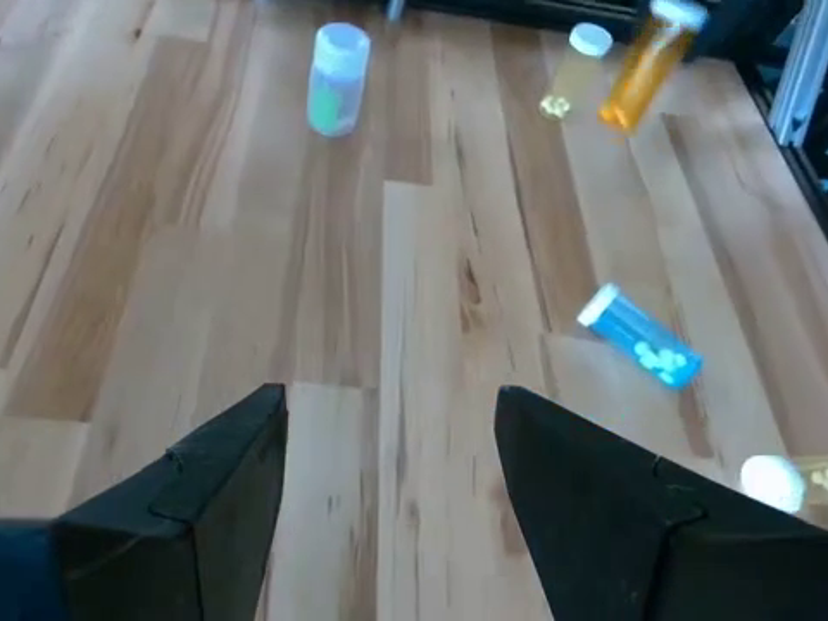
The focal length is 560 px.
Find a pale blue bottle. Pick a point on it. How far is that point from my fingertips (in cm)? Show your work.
Where the fingertips would meet: at (403, 412), depth ≈ 11.0 cm
Pale blue bottle: at (342, 43), depth ≈ 31.9 cm
Forward = object depth - fingertip depth = 31.9 - 11.0 = 20.9 cm
Right of the fingertips ≈ -1.6 cm
Down from the fingertips ≈ -17.4 cm
Straight-line distance = sqrt(forward^2 + right^2 + down^2) = sqrt(20.9^2 + (-1.6)^2 + (-17.4)^2) = 27.2 cm
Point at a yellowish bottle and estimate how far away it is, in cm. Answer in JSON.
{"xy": [592, 40], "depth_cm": 35.7}
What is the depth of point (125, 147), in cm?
33.1
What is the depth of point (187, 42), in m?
0.39
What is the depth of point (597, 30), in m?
0.36
